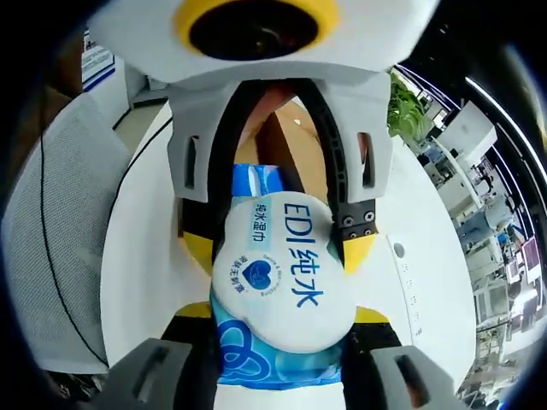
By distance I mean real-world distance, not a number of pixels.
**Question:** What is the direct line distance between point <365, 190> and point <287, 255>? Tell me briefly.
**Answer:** Just about 51 millimeters.

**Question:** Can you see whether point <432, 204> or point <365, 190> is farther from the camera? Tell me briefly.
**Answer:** That would be point <432, 204>.

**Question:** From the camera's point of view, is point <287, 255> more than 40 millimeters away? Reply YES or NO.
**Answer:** YES

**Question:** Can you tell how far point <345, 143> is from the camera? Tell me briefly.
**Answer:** Roughly 65 millimeters.

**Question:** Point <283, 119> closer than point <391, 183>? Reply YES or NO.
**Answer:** YES

